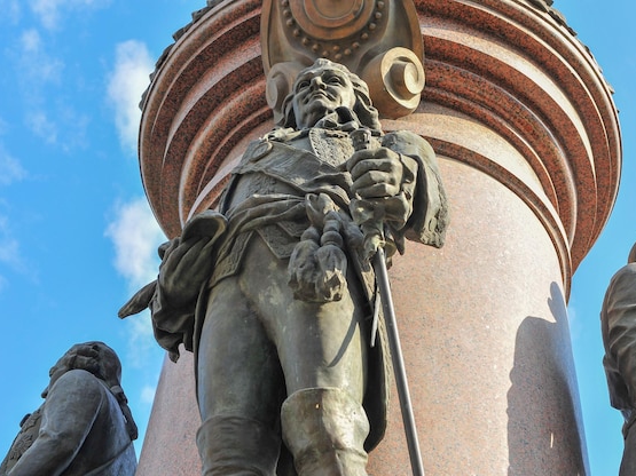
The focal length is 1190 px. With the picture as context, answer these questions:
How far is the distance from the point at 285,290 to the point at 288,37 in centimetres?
328

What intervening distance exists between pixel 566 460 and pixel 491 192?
189 centimetres

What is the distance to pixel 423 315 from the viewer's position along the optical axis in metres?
6.50

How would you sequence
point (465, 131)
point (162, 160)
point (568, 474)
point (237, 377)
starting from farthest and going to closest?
1. point (162, 160)
2. point (465, 131)
3. point (568, 474)
4. point (237, 377)

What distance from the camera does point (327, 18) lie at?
26.5 feet

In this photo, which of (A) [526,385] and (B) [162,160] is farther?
(B) [162,160]

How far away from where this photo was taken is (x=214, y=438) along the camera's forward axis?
16.5ft

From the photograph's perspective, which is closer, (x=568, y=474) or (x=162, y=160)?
(x=568, y=474)

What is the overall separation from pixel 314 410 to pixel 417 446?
44 centimetres

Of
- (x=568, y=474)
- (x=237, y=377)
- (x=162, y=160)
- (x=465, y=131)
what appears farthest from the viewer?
(x=162, y=160)

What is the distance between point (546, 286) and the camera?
7285mm

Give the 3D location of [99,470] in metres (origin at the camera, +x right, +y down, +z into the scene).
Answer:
(-1.30, 1.39, 7.08)

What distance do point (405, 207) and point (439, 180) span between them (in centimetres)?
55

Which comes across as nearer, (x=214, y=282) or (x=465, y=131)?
(x=214, y=282)

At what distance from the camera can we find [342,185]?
568 centimetres

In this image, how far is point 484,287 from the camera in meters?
6.78

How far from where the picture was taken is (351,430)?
482 cm

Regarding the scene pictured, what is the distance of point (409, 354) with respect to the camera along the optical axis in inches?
248

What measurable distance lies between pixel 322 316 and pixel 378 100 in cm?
282

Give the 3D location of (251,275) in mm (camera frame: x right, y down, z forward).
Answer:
(-303, 170, 5433)

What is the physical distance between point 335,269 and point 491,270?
2.12 metres

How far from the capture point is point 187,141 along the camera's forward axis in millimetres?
8826

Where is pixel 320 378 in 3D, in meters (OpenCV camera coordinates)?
(0.01, 0.58, 4.96)
